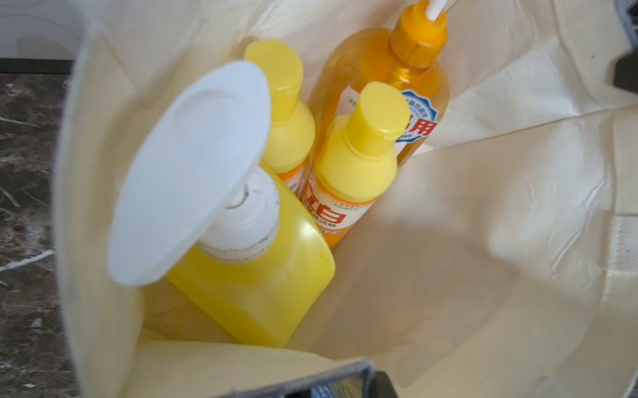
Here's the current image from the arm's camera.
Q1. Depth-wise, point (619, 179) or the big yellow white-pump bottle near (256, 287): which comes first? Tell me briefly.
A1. Closer: the big yellow white-pump bottle near (256, 287)

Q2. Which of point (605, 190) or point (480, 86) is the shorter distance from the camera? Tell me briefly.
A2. It looks like point (605, 190) is nearer.

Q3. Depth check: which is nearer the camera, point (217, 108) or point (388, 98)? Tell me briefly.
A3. Point (217, 108) is closer.

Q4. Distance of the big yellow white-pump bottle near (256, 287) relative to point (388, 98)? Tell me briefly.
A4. Best guess: 10.7 cm.

